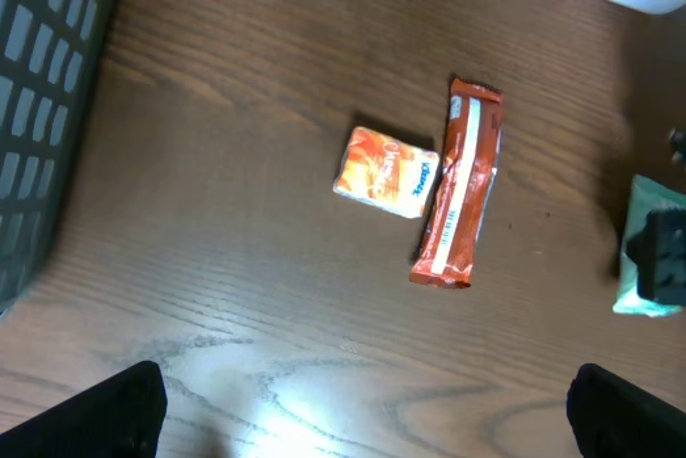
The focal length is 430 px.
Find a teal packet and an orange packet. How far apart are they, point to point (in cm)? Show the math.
Teal packet: pixel (653, 197), depth ≈ 37.7 cm
Orange packet: pixel (443, 264), depth ≈ 34.8 cm
Difference in the image plane ≈ 20.2 cm
Depth difference = 37.7 - 34.8 = 2.9 cm
Distance = √(difference in the image plane² + depth difference²) = √(20.2² + 2.9²) = 20.4 cm
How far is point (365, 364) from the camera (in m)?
0.37
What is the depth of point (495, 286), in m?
0.38
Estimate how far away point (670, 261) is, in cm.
28.2
